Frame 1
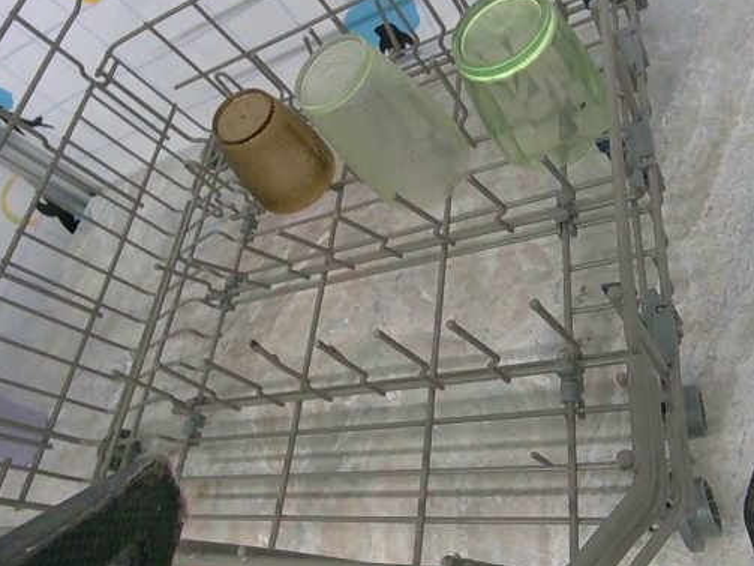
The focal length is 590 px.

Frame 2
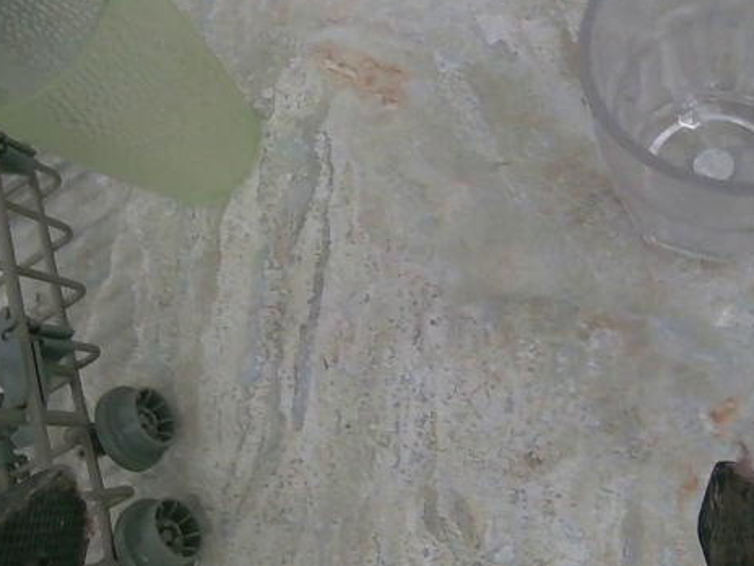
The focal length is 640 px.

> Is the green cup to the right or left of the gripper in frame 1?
right
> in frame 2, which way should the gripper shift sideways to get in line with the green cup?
left
